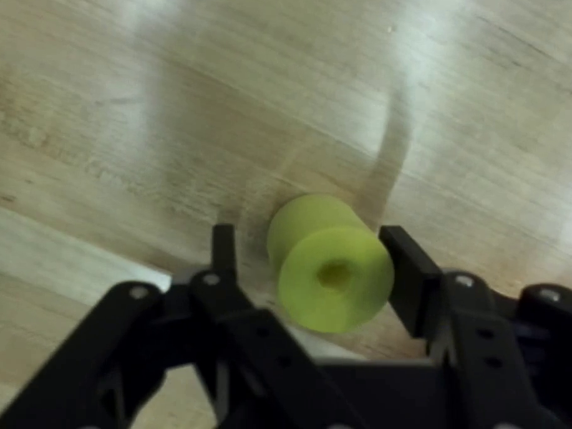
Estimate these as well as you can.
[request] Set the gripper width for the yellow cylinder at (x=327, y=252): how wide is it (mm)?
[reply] Close to 36 mm.
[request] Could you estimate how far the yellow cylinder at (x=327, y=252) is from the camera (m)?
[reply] 0.142 m from the camera.
